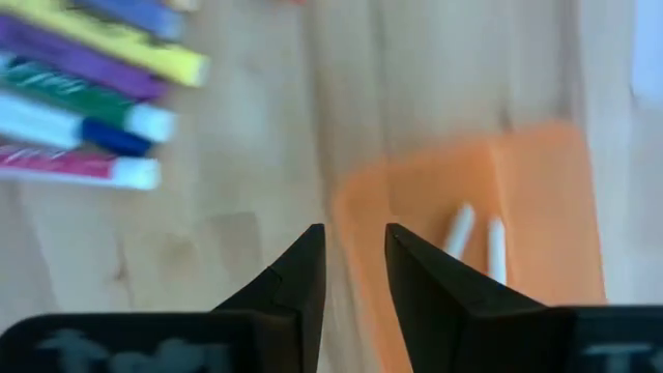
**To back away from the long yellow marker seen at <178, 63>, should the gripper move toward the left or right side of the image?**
right

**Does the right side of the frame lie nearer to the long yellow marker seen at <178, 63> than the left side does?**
no

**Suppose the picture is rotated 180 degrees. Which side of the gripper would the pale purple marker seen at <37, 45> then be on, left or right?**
right

